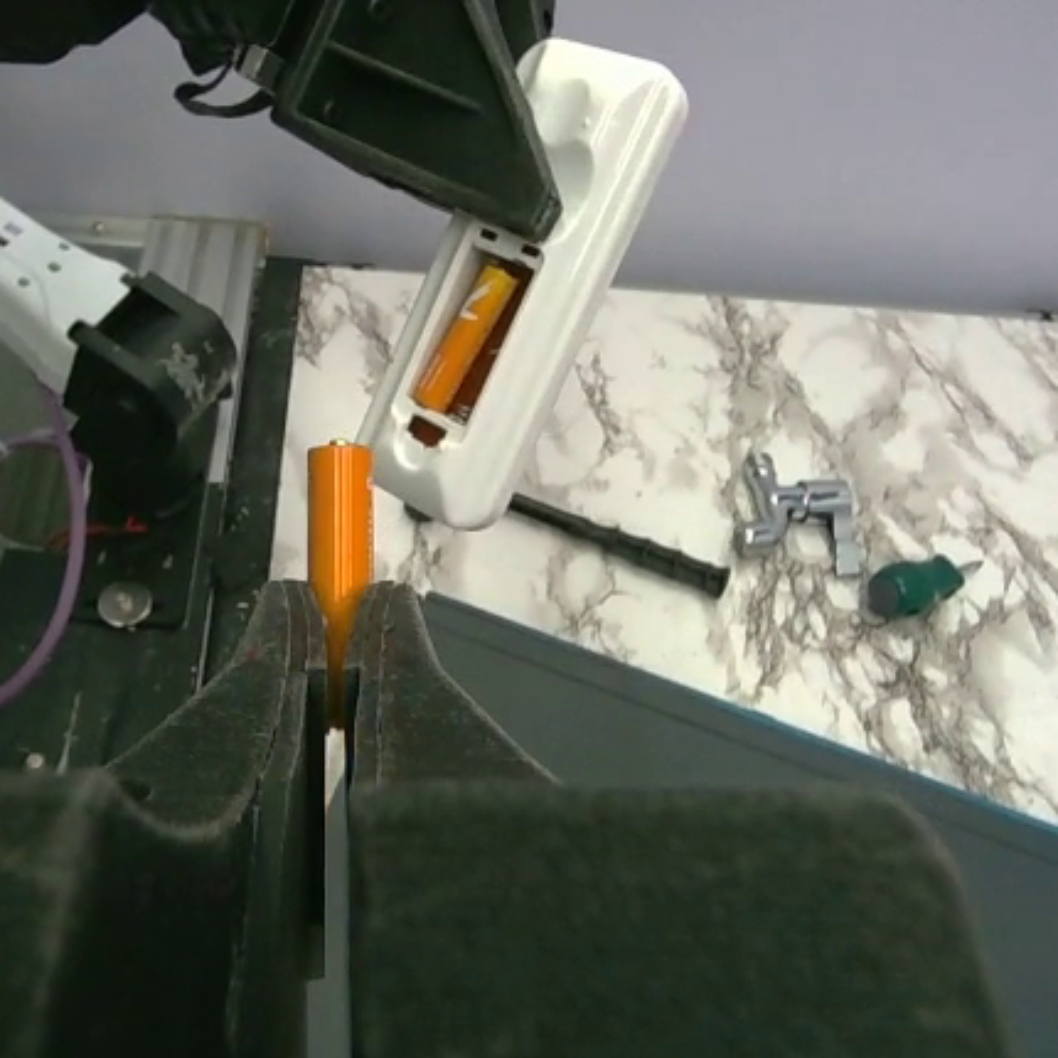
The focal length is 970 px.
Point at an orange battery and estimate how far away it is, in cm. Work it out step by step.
Position in the image: (495, 286)
Opposite edges: (426, 406), (503, 272)
Apparent span = sqrt((503 - 426)^2 + (406 - 272)^2) = 155 px
True span: about 4.2 cm
Distance = focal length * true span / apparent span = 970 * 4.2 / 155 = 26.3 cm
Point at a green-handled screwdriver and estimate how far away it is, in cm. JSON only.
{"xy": [906, 589], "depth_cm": 57.5}
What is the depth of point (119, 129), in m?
0.741
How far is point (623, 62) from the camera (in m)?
0.247
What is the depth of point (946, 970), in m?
0.030
